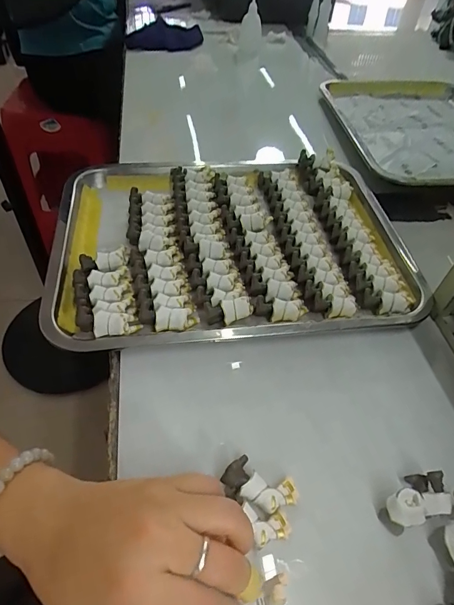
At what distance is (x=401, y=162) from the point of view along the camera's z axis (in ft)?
1.694

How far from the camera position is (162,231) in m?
0.393

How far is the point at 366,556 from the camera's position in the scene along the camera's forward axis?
24.6 cm

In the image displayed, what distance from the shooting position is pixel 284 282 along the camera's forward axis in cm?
35.7

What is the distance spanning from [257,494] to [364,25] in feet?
4.423

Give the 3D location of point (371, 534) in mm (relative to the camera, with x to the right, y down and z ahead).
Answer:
(94, 151, 254)

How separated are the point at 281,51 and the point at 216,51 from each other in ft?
0.500

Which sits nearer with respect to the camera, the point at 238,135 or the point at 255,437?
the point at 255,437

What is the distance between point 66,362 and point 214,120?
2.981 ft

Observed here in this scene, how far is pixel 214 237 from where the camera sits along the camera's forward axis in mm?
390

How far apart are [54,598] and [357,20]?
1395mm

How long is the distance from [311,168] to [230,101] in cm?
61.8

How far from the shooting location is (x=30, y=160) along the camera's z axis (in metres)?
1.374

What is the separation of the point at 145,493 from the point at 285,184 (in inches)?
14.47

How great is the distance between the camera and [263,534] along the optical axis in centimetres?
23.2

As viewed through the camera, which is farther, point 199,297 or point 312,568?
point 199,297

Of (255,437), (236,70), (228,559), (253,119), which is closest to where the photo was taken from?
(228,559)

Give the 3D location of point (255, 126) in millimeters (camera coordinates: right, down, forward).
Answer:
(78, -483, 1069)

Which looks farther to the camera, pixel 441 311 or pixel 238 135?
pixel 238 135

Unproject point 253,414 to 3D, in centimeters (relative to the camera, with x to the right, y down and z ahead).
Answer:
(2.0, 8.4, 29.1)

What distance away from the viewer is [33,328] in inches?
51.58

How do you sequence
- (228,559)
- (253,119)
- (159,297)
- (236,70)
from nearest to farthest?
(228,559) → (159,297) → (236,70) → (253,119)

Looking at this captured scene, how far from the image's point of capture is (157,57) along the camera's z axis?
804mm
